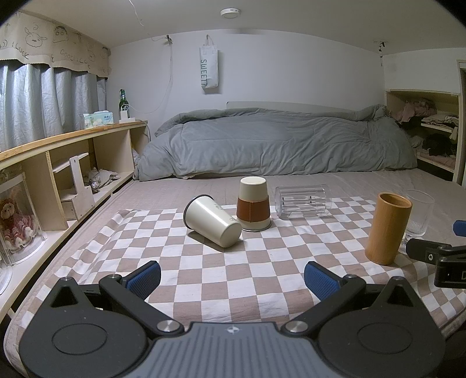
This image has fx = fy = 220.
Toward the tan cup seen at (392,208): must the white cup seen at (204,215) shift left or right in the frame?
right
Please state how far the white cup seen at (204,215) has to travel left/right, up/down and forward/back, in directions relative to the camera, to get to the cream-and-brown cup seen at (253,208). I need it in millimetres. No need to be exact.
right: 97, up: 16, forward: 35
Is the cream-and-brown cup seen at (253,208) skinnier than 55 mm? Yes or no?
no
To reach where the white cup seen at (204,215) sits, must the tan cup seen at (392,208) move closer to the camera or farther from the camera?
farther
